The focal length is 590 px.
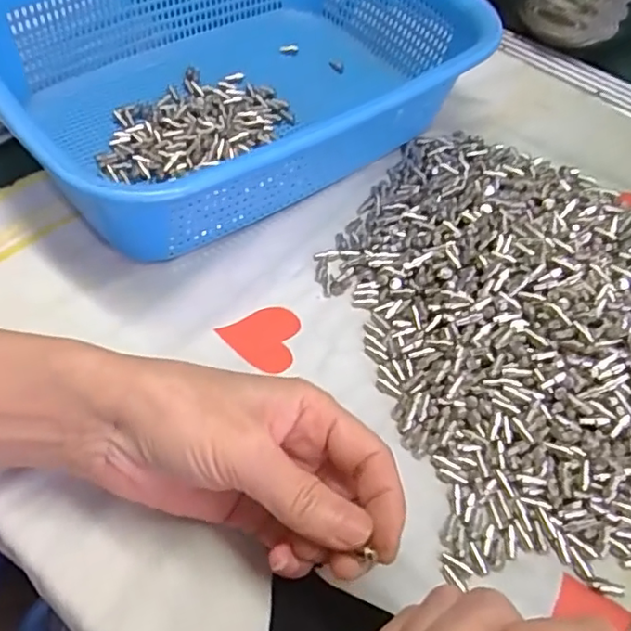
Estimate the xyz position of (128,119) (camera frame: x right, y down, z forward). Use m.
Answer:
(-0.122, -0.127, 0.381)

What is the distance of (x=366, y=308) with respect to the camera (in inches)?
12.59

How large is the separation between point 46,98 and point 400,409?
306mm

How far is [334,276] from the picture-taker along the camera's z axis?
32.9cm

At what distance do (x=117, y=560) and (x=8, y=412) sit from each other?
0.241 feet

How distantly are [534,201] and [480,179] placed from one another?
33mm

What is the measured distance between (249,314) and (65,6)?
0.768 ft

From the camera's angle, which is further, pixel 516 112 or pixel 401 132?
pixel 516 112

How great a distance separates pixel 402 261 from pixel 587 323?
0.10 metres

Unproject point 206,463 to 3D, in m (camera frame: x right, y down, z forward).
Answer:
(-0.036, 0.049, 0.193)

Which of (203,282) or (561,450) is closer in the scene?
(561,450)

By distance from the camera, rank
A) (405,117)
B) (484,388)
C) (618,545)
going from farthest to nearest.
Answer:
(405,117), (484,388), (618,545)

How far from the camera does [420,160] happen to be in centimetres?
38.8

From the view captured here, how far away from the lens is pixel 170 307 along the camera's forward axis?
30.4 centimetres

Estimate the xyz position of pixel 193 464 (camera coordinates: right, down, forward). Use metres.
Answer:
(-0.041, 0.050, 0.194)

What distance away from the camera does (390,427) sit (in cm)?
28.0

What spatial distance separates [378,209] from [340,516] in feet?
0.70

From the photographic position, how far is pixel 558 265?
0.31m

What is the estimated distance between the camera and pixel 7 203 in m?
0.34

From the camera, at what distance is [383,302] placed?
1.047 ft

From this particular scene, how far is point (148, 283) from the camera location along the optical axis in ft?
1.03

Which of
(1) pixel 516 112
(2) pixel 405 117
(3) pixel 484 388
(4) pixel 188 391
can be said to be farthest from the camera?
(1) pixel 516 112

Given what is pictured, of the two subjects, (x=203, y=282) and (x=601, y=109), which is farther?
(x=601, y=109)
